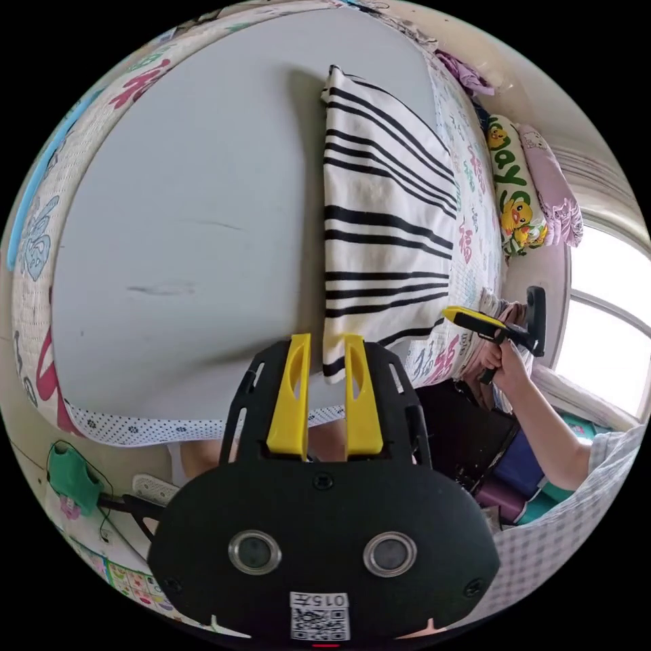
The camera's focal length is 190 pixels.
depth of the surface at column 237, row 196 ... 0.095 m
Euclidean the surface at column 237, row 196–the surface at column 289, row 270 ... 0.063 m
distance camera to the surface at column 390, row 468 ... 0.048 m
the surface at column 350, row 444 / the surface at column 390, row 468 distance ... 0.018 m
closer to viewer the surface at column 445, row 354 vs the surface at column 455, row 384 ... the surface at column 445, row 354
the surface at column 350, row 444 depth from viewpoint ... 0.061 m
